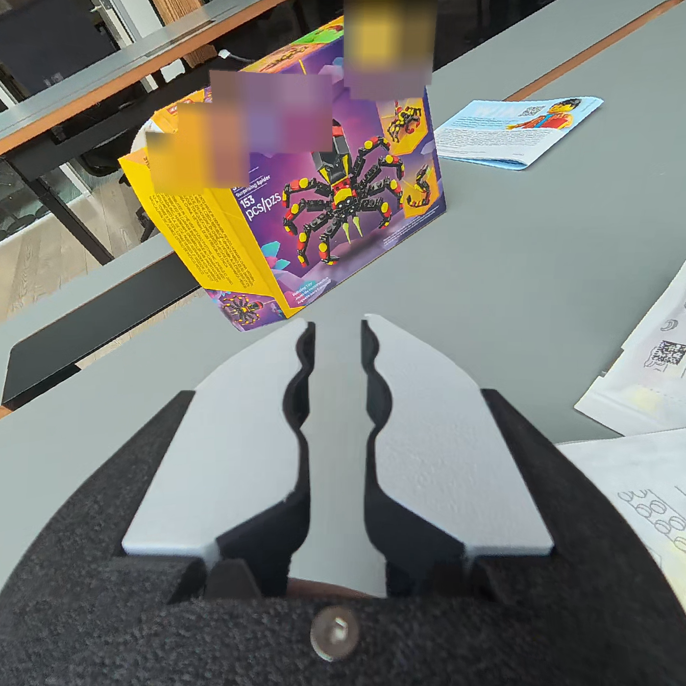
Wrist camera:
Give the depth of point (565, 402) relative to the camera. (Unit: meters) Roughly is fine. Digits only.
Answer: 0.20
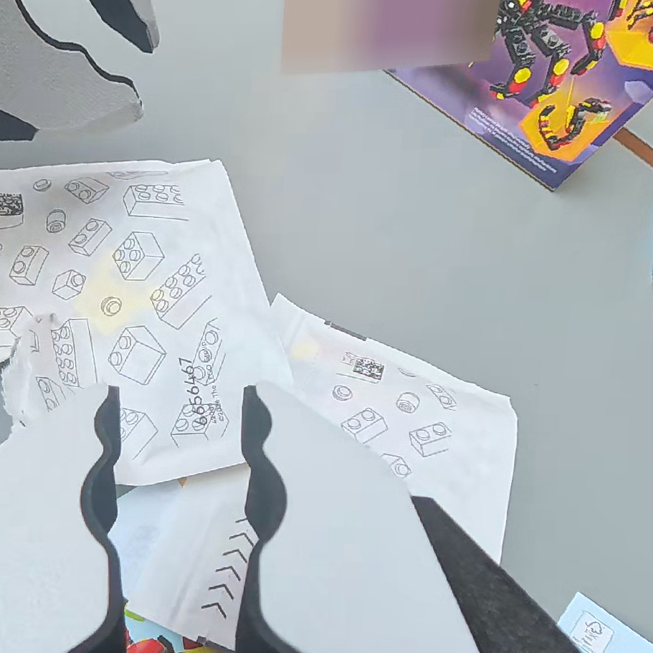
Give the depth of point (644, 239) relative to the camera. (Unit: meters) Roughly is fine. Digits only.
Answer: 0.39
